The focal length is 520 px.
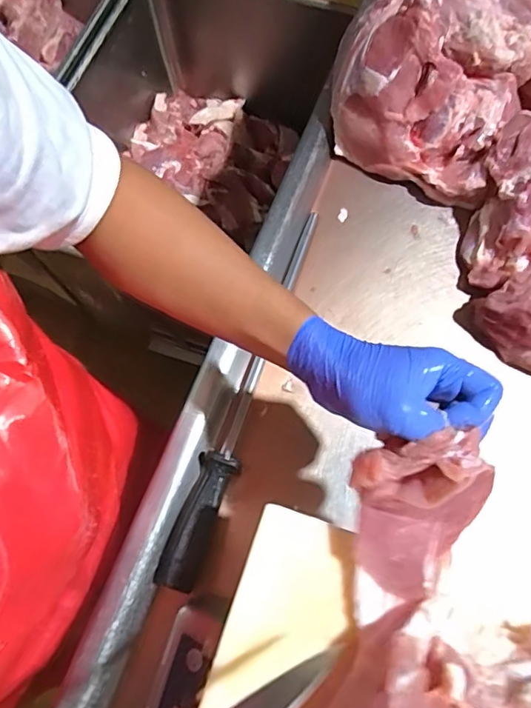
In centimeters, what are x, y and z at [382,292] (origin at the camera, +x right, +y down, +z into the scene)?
(13.7, -7.3, 59.4)

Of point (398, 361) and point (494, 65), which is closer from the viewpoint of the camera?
point (398, 361)

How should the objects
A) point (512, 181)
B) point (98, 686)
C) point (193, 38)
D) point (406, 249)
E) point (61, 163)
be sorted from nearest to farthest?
point (61, 163) → point (98, 686) → point (512, 181) → point (406, 249) → point (193, 38)

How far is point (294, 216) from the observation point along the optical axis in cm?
59.4

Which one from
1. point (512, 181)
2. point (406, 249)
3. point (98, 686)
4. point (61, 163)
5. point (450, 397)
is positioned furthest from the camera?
point (406, 249)

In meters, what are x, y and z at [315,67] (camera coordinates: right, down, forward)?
(0.107, -0.604, 1.029)

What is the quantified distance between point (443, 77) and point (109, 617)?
615 mm

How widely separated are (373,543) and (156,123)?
3.506ft

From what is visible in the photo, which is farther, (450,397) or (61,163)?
(450,397)

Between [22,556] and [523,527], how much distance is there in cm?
49.3

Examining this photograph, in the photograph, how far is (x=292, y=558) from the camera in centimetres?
39.3

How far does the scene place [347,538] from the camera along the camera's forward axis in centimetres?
39.1

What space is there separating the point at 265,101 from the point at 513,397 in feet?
3.092

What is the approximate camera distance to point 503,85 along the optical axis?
0.572 metres

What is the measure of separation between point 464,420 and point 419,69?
0.406 metres

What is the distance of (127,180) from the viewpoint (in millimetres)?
390

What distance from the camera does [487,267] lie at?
0.555m

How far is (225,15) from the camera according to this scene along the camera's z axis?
1.075 m

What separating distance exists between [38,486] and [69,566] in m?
0.134

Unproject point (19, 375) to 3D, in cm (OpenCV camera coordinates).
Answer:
(-11.7, 0.8, 26.1)

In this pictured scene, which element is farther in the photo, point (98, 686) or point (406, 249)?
point (406, 249)

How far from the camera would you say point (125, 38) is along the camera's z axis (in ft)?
3.493

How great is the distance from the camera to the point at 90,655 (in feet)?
1.575
